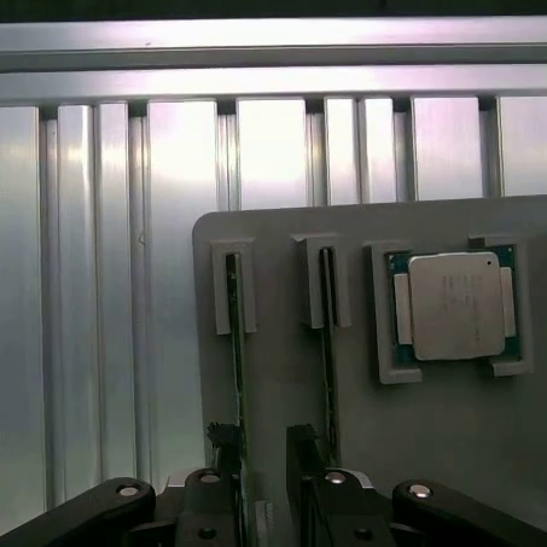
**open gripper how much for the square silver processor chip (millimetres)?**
38 mm

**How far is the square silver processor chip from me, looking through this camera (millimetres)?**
191 mm

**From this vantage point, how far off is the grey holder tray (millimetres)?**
203 mm

